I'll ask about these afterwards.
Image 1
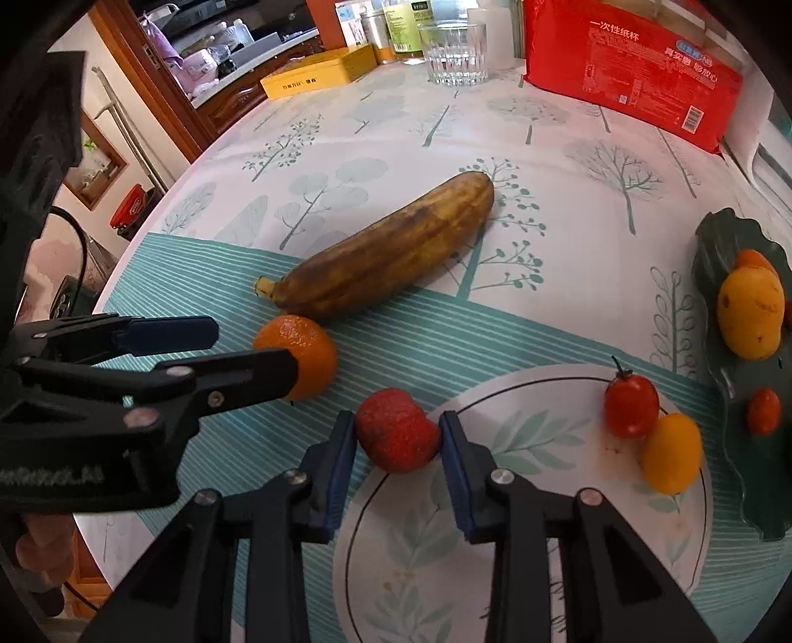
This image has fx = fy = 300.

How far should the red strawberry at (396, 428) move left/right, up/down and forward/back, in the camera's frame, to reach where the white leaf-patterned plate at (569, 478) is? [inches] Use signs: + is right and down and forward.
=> (3, 1, 0)
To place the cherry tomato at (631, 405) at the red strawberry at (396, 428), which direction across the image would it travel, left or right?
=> left
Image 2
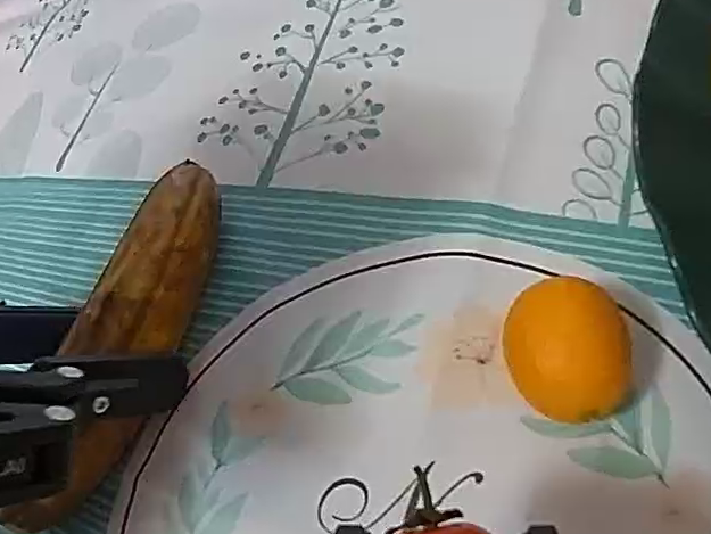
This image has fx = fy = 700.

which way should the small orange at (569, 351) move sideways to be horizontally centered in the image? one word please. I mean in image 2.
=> left
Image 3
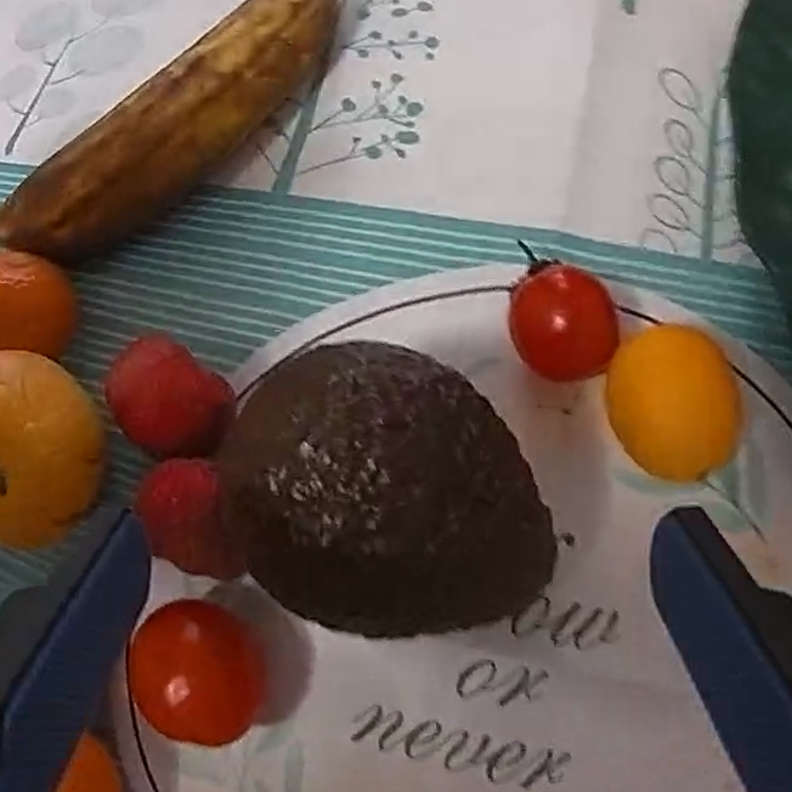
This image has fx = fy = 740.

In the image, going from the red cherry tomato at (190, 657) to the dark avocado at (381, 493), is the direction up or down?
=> up
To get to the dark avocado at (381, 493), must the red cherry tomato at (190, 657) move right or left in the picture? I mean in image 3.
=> right
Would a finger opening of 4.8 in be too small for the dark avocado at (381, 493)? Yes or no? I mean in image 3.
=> no
